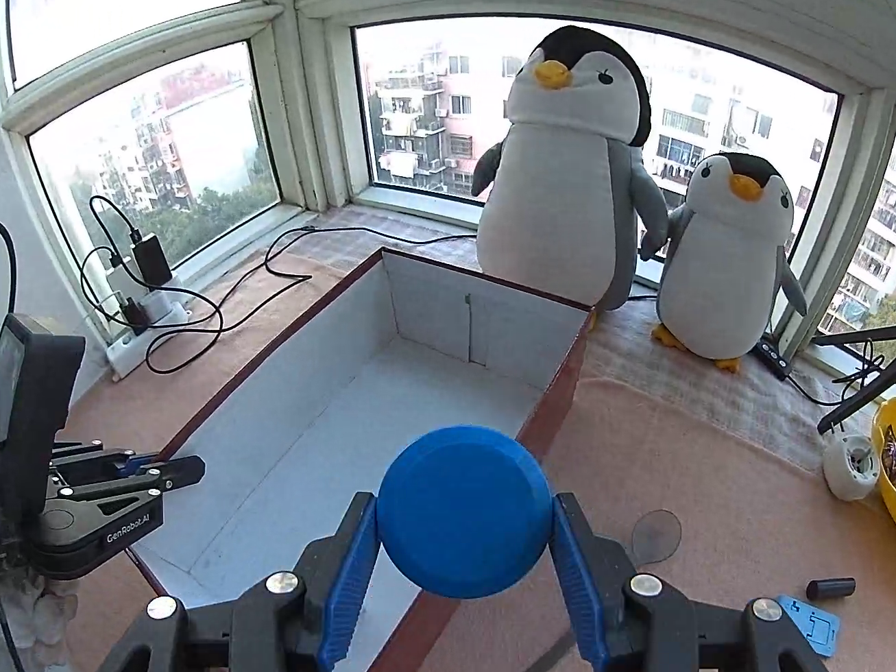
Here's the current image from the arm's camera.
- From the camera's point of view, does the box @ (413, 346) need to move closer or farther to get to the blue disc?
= closer
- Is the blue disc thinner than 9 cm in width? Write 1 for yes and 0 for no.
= 1
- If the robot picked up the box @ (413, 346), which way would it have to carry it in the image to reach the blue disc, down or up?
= down
